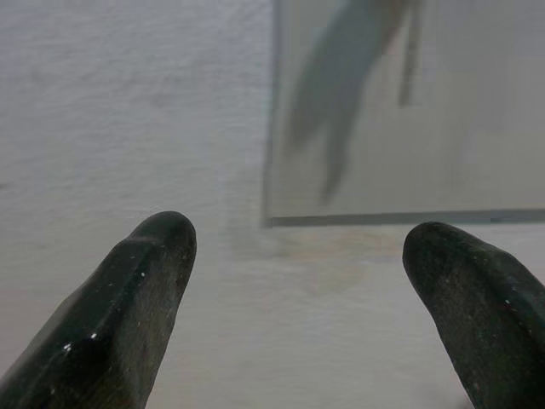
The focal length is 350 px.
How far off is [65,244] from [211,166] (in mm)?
77

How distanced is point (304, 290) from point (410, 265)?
102 mm

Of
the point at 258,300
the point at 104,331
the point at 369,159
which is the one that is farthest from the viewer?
the point at 258,300

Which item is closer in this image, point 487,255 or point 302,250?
point 487,255

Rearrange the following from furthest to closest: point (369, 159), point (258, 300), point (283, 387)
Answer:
point (283, 387)
point (258, 300)
point (369, 159)

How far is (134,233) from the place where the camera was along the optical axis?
0.084m

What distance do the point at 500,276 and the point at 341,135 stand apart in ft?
0.329

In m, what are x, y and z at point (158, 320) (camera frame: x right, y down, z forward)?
(-0.026, 0.026, 0.075)

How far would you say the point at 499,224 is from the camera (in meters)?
0.194

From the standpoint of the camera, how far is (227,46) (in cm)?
13.6

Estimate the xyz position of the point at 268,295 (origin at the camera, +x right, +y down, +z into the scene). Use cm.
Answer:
(-0.5, 5.1, 19.2)

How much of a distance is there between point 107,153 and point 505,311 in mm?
145

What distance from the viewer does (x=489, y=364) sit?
0.218 ft

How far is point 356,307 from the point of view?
8.12 inches

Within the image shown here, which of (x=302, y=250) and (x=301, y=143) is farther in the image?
(x=302, y=250)

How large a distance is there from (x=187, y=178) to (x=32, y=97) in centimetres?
6.5

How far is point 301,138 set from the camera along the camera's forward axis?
0.155 meters

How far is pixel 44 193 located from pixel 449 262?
6.14 inches

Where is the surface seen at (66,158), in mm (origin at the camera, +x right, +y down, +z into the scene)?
(-87, -18, 143)

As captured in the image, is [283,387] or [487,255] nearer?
[487,255]

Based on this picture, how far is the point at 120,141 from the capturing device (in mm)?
144

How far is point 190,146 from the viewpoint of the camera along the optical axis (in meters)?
0.150

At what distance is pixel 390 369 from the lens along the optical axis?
0.234 m
